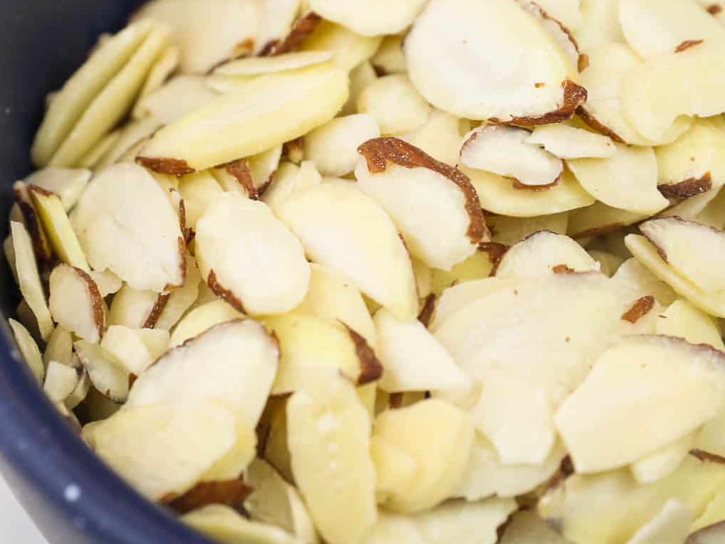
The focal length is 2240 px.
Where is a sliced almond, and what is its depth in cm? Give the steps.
Position in the image: (253, 118)
Endpoints: (151, 154), (346, 82)
Size in pixels = √((346 − 151)² + (154 − 82)²) = 208 px
Real size ≈ 2.0 cm
Distance = focal length × real size / size in pixels = 2240 × 2.0 / 208 = 21.5 cm
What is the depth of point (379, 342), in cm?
20.1
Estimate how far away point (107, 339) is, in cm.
20.5
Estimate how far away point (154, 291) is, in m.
0.209
